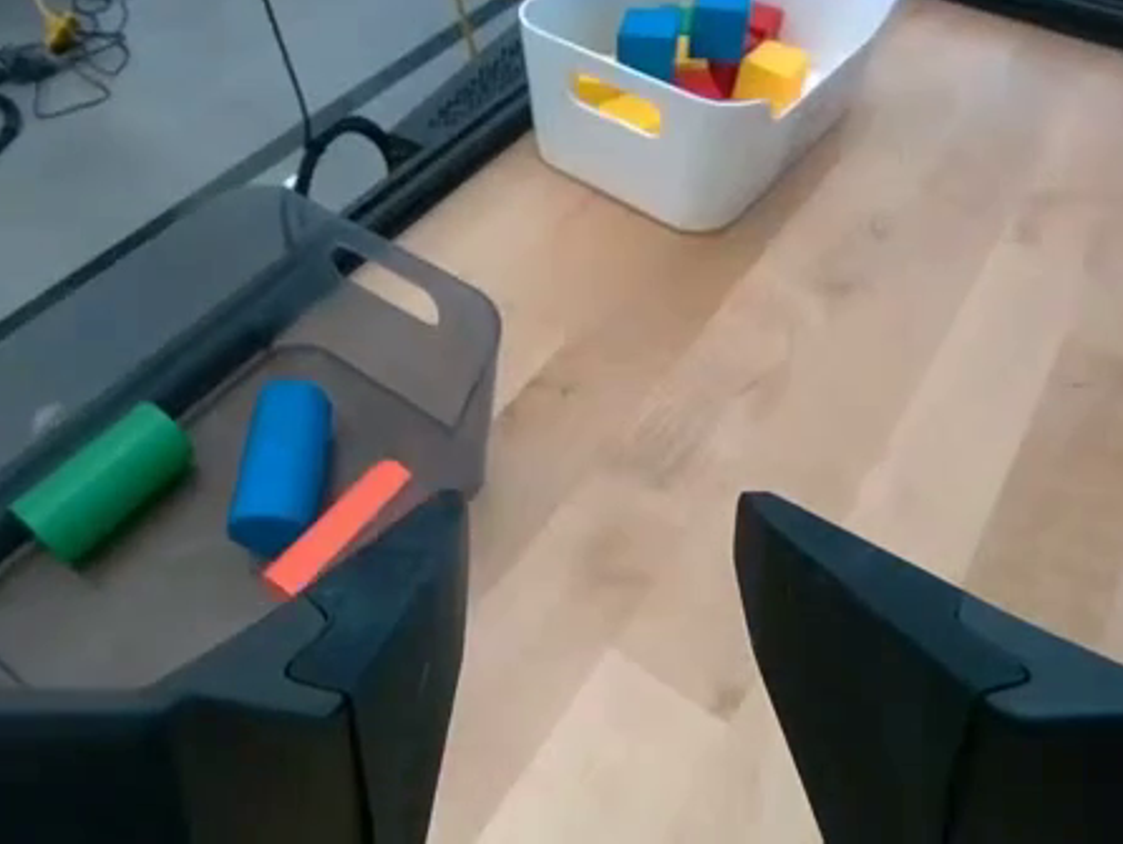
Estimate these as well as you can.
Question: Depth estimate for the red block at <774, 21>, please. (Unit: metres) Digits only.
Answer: 0.491

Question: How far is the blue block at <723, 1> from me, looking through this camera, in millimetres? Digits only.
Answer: 440

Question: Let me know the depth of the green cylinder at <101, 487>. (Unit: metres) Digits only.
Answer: 0.298

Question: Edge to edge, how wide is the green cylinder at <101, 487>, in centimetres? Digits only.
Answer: 2.9

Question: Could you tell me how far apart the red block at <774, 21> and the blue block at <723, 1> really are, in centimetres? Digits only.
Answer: 6.8

